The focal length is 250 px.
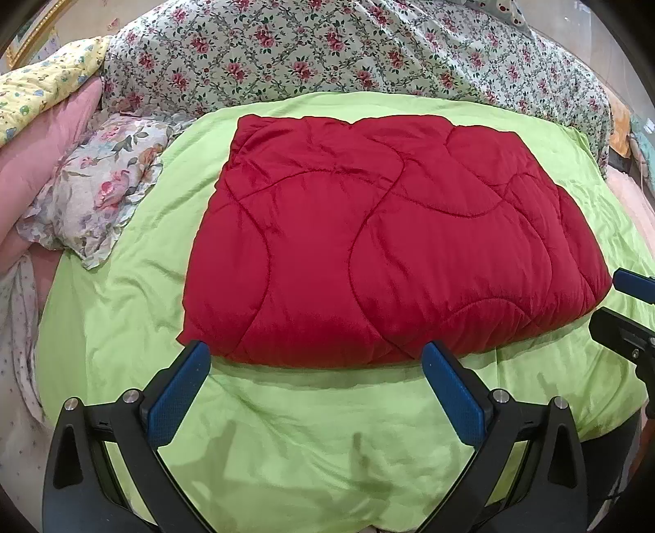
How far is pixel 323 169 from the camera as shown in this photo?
234mm

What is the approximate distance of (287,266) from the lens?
186mm

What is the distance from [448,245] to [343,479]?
22.2 centimetres

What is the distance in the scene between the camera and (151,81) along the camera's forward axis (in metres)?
0.383

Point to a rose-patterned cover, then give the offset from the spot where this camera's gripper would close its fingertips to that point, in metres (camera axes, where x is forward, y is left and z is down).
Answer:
[327,53], offset (0.267, -0.025, -0.496)

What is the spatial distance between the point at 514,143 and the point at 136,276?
594mm

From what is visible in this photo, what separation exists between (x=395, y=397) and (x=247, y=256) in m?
0.182

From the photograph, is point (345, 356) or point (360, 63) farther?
point (360, 63)

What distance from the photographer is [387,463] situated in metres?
0.172

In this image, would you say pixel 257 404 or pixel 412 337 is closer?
pixel 412 337

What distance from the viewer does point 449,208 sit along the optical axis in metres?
0.193

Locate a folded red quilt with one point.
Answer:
(385,246)

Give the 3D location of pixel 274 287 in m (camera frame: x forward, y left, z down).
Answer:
(0.180, 0.030, 0.013)

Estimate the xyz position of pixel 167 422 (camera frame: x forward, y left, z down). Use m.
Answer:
(0.063, 0.051, 0.052)

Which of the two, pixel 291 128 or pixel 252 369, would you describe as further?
pixel 291 128

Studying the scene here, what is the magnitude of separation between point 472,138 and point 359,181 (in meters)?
0.193

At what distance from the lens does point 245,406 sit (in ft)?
0.675

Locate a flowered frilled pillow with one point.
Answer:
[98,193]

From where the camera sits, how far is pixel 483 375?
7.92 inches

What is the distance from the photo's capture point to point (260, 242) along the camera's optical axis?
0.651ft

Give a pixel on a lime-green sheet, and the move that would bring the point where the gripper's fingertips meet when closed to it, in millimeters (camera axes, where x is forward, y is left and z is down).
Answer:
[135, 295], offset (151, 249, 3)
